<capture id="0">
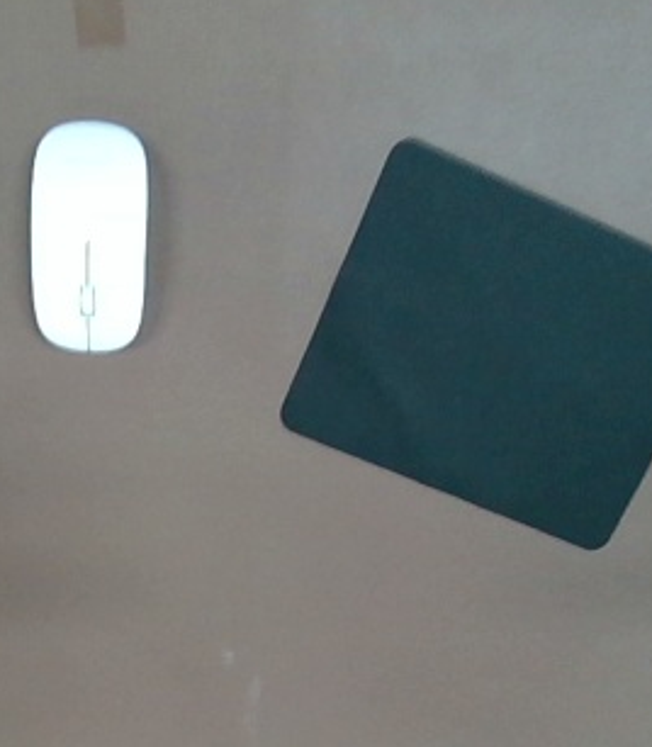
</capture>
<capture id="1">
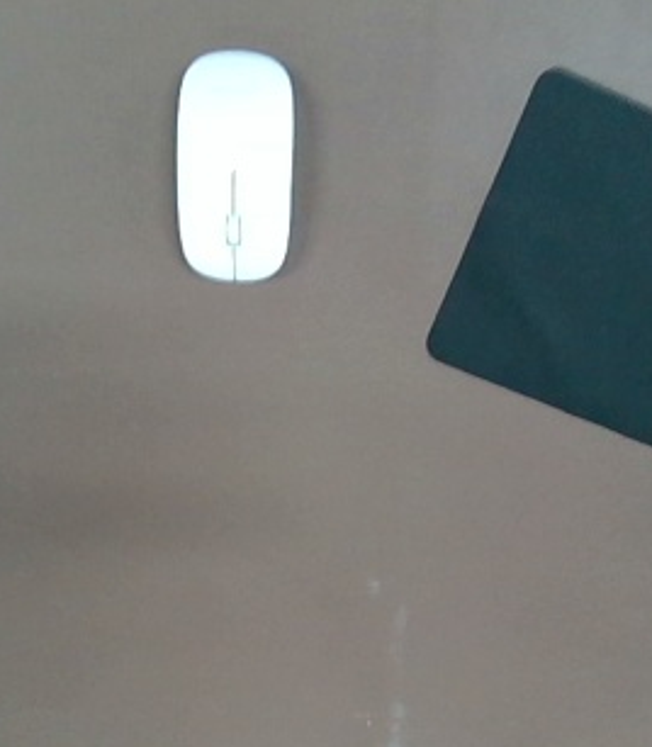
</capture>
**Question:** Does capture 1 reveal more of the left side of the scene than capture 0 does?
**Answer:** yes

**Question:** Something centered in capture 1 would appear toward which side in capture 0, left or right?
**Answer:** left

